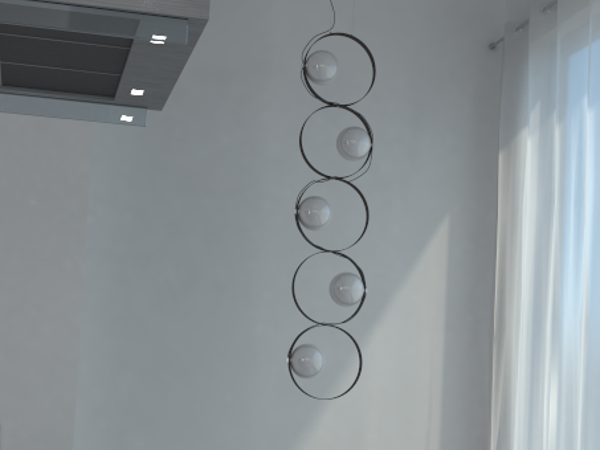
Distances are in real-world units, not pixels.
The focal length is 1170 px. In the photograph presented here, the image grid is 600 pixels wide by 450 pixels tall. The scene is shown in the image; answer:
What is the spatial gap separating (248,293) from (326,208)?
83cm

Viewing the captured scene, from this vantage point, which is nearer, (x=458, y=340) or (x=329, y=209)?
(x=329, y=209)

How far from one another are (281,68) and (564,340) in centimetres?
206

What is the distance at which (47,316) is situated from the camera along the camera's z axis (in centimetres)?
487

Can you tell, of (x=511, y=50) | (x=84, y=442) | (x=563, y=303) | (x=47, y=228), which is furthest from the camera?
(x=511, y=50)

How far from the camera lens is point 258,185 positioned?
19.8 ft

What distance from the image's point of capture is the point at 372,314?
6.09 metres

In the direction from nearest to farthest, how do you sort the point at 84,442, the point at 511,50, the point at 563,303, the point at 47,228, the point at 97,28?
1. the point at 97,28
2. the point at 47,228
3. the point at 563,303
4. the point at 84,442
5. the point at 511,50

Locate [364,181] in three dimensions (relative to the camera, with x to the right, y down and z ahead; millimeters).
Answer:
(339, -222, 6175)

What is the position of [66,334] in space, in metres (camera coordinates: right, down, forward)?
(-0.97, 0.46, 4.88)

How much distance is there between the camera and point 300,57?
6178 mm

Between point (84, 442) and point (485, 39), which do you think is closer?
point (84, 442)

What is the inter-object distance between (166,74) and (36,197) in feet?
5.72

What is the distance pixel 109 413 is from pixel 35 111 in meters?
2.41

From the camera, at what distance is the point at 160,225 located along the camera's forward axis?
19.3ft

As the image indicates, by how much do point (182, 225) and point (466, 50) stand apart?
1824 millimetres

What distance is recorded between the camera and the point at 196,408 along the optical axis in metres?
5.82

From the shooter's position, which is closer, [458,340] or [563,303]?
[563,303]

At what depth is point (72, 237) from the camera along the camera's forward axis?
494 cm

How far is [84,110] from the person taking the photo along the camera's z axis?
3.71 metres

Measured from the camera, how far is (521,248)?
19.2 feet

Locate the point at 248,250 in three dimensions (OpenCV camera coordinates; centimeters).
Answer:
(-26, 13, 598)

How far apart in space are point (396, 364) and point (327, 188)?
0.98 m
